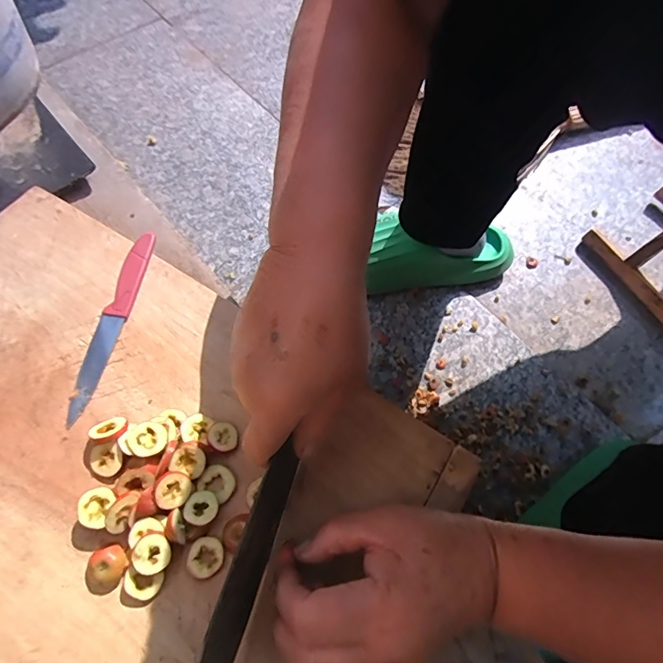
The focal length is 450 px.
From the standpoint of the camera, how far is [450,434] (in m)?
0.554

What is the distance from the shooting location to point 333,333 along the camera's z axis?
0.769 feet

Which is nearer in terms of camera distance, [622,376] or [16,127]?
[16,127]

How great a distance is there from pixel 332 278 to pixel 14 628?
0.284 m

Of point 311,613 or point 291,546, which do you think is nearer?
point 311,613

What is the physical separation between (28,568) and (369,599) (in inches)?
8.68

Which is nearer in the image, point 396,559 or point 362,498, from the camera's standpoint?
point 396,559

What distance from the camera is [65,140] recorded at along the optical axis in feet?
1.564

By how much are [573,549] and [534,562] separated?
23 millimetres

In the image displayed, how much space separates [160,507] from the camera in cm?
29.1

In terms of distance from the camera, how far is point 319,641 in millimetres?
228

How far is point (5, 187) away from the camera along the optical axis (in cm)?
45.0

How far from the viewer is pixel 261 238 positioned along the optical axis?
2.261 feet

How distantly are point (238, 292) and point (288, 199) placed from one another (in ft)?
1.336

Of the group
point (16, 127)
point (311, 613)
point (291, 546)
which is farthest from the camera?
point (16, 127)

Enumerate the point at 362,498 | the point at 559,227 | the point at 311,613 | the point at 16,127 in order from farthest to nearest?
the point at 559,227 → the point at 16,127 → the point at 362,498 → the point at 311,613

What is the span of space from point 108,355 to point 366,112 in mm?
262

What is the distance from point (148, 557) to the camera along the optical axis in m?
0.278

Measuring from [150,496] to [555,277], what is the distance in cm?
62.0

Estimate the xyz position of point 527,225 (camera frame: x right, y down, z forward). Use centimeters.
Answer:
(30.9, -16.7, 71.0)

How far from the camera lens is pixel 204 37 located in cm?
89.7

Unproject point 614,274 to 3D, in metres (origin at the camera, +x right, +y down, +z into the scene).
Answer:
(0.423, -0.085, 0.674)

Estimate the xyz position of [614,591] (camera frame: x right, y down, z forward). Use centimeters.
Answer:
(14.2, 13.1, 22.7)
